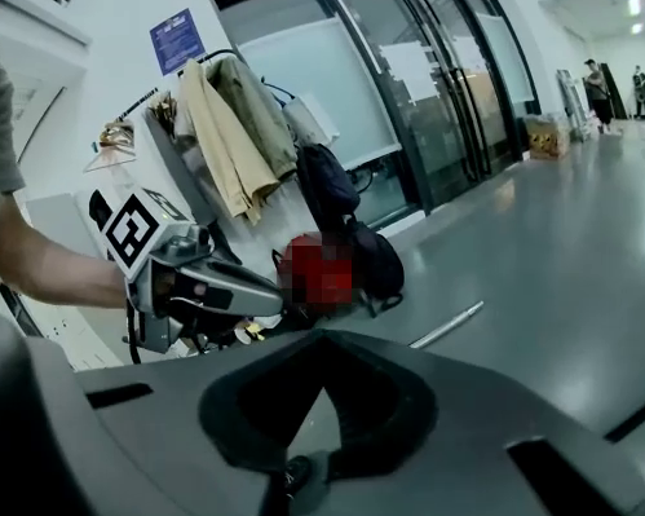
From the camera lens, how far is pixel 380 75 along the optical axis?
108.6cm

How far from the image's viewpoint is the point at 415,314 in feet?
2.894

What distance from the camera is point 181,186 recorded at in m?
0.647

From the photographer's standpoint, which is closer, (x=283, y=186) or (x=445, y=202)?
(x=283, y=186)

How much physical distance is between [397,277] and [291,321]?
623mm

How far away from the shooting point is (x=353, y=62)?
3.604ft

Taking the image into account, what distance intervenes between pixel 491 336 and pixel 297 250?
36.33 inches

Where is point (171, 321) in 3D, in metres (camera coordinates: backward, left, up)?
(-0.174, 0.157, -0.069)

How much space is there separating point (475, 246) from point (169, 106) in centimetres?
176.1

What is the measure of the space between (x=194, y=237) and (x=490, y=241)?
1428 millimetres

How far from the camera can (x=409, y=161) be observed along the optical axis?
4.553 ft

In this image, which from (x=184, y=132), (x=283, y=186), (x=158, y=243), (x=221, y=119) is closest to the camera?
(x=158, y=243)

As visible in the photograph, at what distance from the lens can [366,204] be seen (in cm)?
161.9

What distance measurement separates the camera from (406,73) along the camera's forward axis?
1134 millimetres

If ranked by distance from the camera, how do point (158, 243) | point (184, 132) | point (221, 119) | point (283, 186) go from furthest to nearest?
1. point (283, 186)
2. point (184, 132)
3. point (221, 119)
4. point (158, 243)

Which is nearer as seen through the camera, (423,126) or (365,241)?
(365,241)

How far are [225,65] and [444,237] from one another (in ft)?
5.248

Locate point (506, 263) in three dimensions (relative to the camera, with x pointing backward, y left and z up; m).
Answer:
(-0.810, -0.966, -0.052)

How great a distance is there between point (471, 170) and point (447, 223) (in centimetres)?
83.1

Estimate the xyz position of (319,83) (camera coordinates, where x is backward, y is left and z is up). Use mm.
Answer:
(-1145, 24, 1307)

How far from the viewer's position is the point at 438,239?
126.0 cm

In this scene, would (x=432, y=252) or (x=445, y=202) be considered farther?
(x=445, y=202)

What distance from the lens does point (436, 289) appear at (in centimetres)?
94.2
